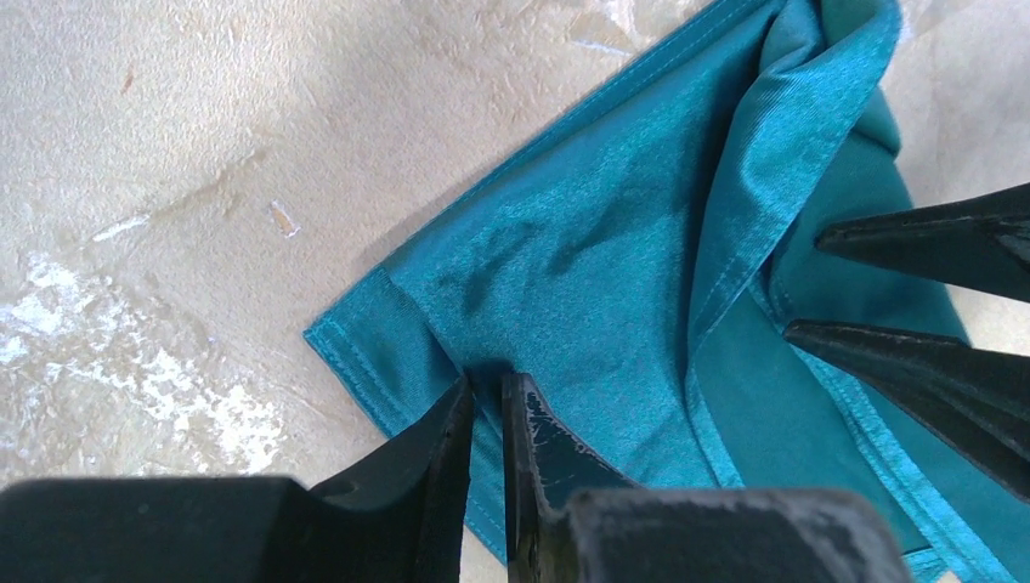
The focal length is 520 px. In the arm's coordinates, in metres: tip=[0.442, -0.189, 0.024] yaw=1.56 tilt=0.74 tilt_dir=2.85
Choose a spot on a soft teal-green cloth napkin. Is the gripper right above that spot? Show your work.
Soft teal-green cloth napkin: pixel (616, 270)
Spot straight below the gripper: (492, 380)
Gap right in the image ~ 0.038 m
Gap up in the image ~ 0.032 m
Image right, in the arm's axes = (cos(yaw), sin(yaw)) = (cos(1.56), sin(1.56)) = (0.011, 1.000)
Image up, in the arm's axes = (-sin(yaw), cos(yaw)) = (-1.000, 0.011)
Move = gap right * image right + gap up * image up = 0.038 * (0.011, 1.000) + 0.032 * (-1.000, 0.011) = (-0.032, 0.038) m
Goal = tip + move = (0.442, -0.189) + (-0.032, 0.038) = (0.410, -0.151) m
Length of the move = sqrt((-0.032)**2 + 0.038**2) = 0.050 m
Lined up (within 0.02 m)? 0.050 >= 0.02, so no
